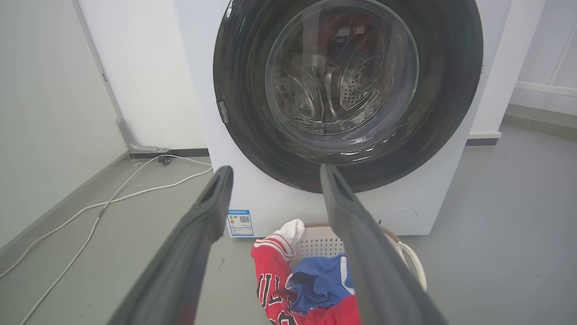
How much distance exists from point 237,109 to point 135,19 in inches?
33.77

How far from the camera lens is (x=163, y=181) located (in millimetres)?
1056

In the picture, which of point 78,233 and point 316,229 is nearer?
point 316,229

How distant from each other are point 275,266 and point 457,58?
525 mm

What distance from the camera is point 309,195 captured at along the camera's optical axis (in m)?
0.594

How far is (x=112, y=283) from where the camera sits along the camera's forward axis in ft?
2.035

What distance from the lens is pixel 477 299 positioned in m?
0.517

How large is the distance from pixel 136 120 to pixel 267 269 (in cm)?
111.8

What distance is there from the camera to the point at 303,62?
46.8 cm

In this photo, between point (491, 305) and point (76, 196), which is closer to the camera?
point (491, 305)

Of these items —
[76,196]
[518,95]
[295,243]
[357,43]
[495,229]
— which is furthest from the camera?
[518,95]

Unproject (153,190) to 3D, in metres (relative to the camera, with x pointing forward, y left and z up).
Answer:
(1.005, 0.612, -0.162)

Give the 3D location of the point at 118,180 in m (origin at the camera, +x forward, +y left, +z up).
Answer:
(1.088, 0.846, -0.125)

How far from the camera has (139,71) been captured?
40.17 inches

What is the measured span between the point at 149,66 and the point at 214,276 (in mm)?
954

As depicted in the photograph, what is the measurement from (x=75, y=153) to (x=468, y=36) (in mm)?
1323

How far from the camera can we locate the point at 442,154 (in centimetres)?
51.7

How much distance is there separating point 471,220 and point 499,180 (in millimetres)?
338

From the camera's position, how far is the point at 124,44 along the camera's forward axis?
3.154ft

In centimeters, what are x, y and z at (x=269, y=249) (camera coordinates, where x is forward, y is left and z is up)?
(48.1, 3.9, -20.5)

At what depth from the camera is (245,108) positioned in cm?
45.6

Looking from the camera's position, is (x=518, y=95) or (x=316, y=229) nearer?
(x=316, y=229)

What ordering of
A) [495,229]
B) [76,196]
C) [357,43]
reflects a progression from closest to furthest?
[357,43], [495,229], [76,196]
